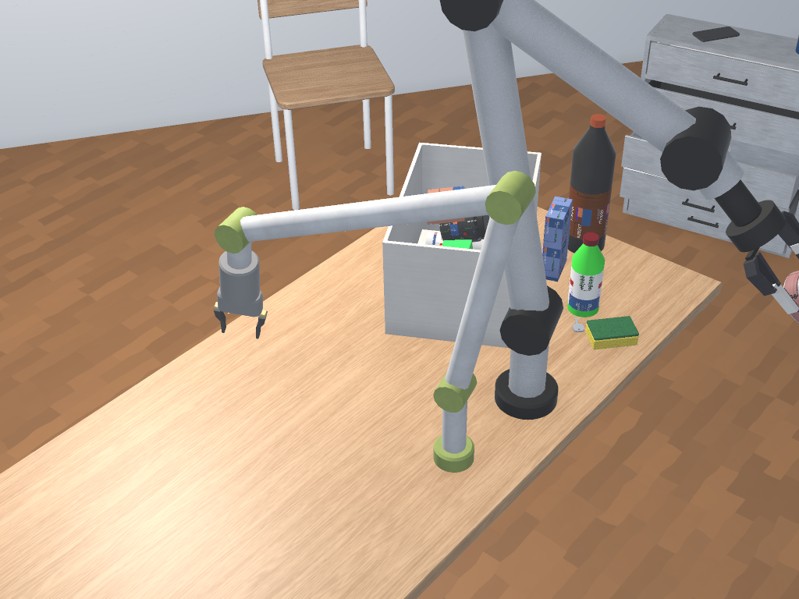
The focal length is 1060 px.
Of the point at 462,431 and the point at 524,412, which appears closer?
the point at 462,431

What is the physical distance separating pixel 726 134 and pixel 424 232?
94.9 cm

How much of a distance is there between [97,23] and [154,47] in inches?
9.85

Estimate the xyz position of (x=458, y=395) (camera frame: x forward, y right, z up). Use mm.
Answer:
(1690, 94, -152)

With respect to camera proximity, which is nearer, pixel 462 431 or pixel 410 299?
pixel 462 431

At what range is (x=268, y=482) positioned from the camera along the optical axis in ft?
5.879

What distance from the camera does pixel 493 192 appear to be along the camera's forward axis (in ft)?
4.710

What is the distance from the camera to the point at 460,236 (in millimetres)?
2193

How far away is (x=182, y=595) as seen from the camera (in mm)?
1612

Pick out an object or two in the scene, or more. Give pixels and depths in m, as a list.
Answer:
- sponge (612, 332): 2.044 m

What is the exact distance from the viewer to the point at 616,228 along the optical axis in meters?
3.970

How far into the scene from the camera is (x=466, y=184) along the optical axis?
2289mm

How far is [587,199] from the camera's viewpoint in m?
2.214

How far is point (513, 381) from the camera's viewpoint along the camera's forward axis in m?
1.889

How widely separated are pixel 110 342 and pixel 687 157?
243.3 cm

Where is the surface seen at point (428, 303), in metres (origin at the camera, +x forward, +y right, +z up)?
(2.031, 0.056, -0.008)

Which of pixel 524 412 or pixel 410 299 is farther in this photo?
pixel 410 299

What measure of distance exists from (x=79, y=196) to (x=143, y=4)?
2.735 feet
